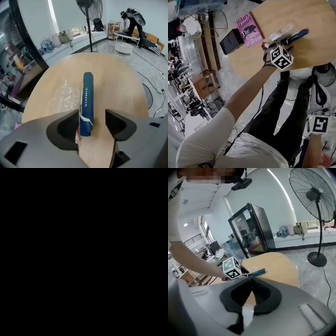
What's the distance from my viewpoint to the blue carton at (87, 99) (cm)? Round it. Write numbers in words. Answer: Thirteen centimetres
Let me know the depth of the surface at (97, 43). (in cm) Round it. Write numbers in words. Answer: One hundred fifty-three centimetres
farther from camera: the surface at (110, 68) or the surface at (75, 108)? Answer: The surface at (110, 68)
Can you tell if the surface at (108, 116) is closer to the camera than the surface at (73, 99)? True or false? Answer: True
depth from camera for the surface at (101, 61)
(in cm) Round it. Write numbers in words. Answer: Twenty-five centimetres
